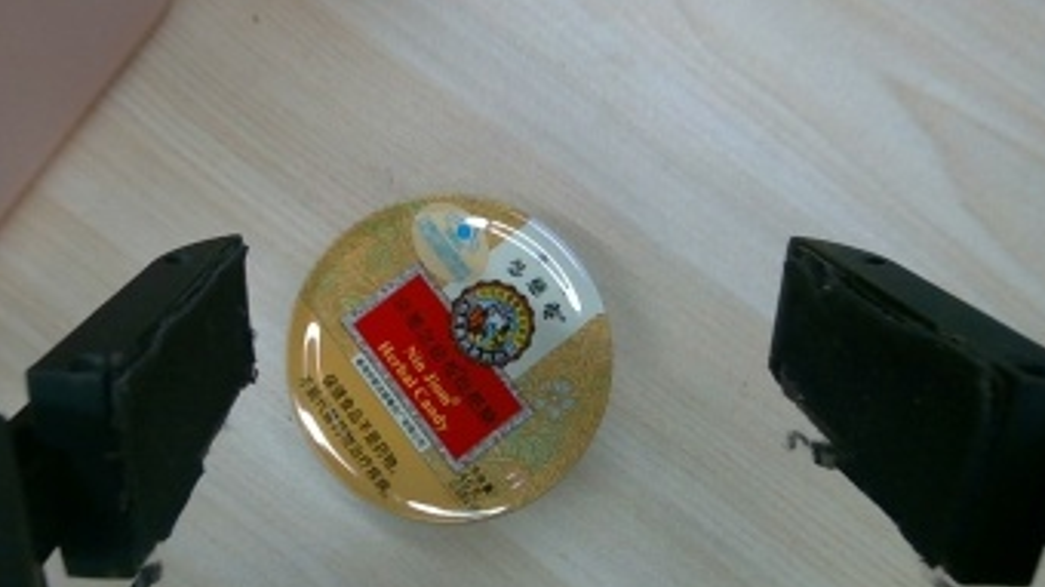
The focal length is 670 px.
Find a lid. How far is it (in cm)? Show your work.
Location: (450, 333)
Edge pixels: (450, 198), (450, 520)
Span in the image = 520 - 198 = 322 px
Physical span ~ 6.8 cm
Distance = focal length * physical span / span in the image = 670 * 6.8 / 322 = 14.1 cm
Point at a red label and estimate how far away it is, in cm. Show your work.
Location: (462, 397)
Edge pixels: (385, 300), (491, 435)
Span in the image = sqrt((491 - 385)**2 + (435 - 300)**2) = 172 px
Physical span ~ 3.6 cm
Distance = focal length * physical span / span in the image = 670 * 3.6 / 172 = 14.0 cm
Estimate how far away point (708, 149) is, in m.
0.170
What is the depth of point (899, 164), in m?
0.169
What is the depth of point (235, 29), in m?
0.174
